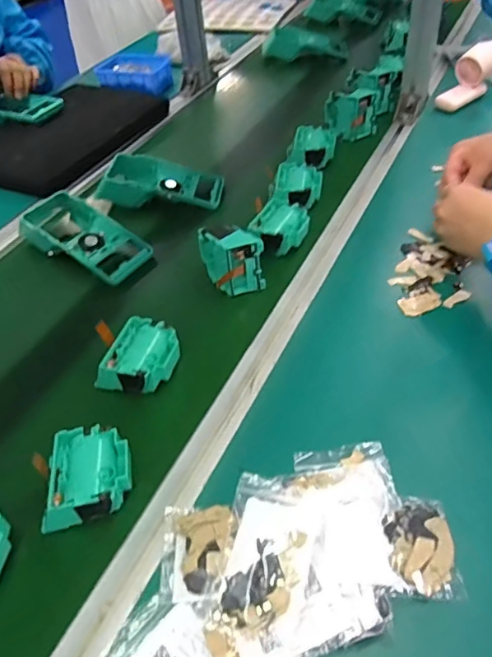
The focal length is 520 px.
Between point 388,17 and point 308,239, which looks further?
point 388,17

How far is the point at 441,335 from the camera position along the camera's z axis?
0.57 m

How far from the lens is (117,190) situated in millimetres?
750

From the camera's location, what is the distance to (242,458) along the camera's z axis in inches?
18.58

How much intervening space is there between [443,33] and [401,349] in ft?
3.59

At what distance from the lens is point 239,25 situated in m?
1.31

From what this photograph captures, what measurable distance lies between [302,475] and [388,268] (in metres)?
0.31

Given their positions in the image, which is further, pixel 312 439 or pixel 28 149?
pixel 28 149

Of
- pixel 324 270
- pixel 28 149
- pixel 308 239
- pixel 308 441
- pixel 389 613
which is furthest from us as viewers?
pixel 28 149

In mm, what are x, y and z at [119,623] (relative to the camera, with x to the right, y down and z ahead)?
(-93, 217, 382)

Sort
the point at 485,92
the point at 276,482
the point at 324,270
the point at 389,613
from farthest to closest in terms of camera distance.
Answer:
1. the point at 485,92
2. the point at 324,270
3. the point at 276,482
4. the point at 389,613

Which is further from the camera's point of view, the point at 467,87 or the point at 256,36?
the point at 256,36

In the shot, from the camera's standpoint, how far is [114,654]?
0.36m

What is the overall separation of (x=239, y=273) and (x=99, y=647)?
0.39 metres

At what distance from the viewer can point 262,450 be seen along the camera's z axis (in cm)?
47.6

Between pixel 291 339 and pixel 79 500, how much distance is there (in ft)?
0.89

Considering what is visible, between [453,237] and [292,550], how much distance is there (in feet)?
1.27

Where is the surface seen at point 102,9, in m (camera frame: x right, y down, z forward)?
(-0.483, -1.073, 1.743)

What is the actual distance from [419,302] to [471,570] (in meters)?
0.30

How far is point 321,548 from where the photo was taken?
396mm

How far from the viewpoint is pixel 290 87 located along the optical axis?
1130 mm

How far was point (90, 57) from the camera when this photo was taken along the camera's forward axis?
1.97 metres

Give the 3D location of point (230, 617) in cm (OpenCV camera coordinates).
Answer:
(-1.1, 20.5, 36.8)
